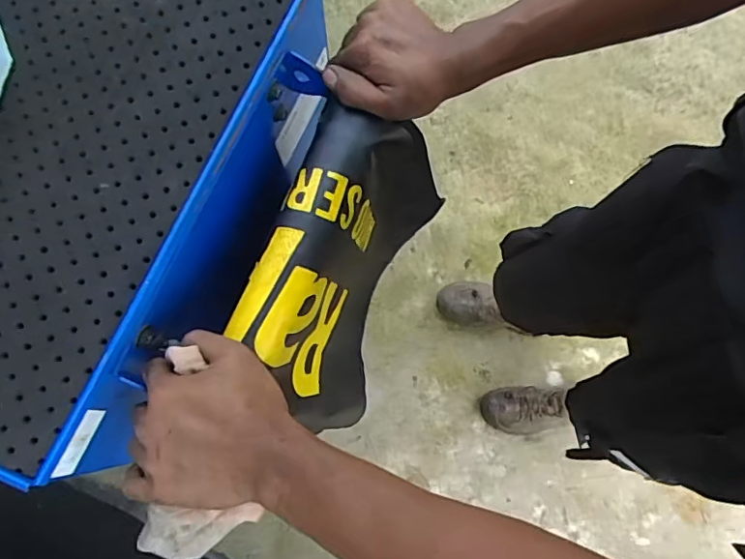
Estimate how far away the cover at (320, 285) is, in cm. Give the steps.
Opposite edges: (412, 122), (300, 422)
Real span ≈ 34.6 cm
Apparent span = √((412 - 300)² + (422 - 122)²) = 320 px
Focal length ≈ 540 px
Distance from the camera = focal length · real span / apparent span = 540 · 34.6 / 320 = 58.4 cm
